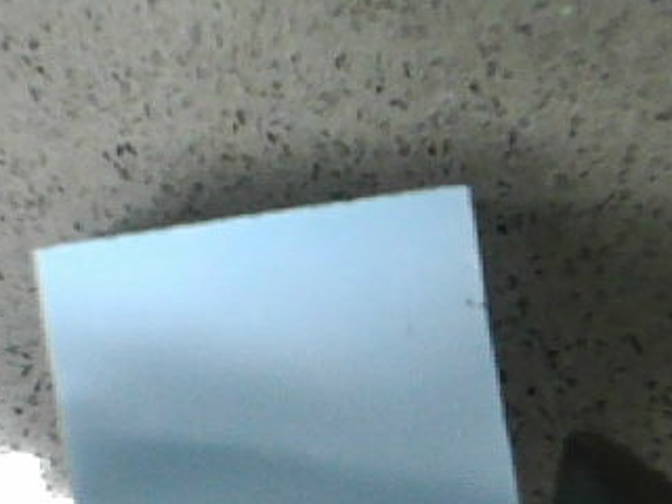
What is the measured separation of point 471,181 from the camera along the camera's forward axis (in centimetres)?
20.5

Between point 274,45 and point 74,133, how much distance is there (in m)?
0.042

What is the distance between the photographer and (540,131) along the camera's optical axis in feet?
0.676

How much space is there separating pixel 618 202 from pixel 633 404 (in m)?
0.039

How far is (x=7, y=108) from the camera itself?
0.194 m

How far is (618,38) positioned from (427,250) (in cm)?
8.7

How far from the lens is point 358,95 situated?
0.663 ft

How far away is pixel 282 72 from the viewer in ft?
0.657

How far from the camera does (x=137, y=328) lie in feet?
0.455

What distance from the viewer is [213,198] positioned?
0.199 m

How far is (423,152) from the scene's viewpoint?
0.203 m

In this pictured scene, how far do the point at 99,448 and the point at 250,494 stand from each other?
21 mm

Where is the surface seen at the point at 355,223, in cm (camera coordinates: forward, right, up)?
(14.3, 0.3, 0.4)

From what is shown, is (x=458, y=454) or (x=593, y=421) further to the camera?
(x=593, y=421)

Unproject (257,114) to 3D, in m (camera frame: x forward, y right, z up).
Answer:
(0.200, -0.015, 0.027)

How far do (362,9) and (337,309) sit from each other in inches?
3.20

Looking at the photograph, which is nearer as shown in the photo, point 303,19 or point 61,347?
point 61,347

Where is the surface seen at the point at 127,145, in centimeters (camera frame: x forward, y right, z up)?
(19.7, -4.0, 2.1)

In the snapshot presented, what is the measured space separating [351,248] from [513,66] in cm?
7.9

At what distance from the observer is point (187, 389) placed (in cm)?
13.9

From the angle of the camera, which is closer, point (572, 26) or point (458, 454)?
point (458, 454)
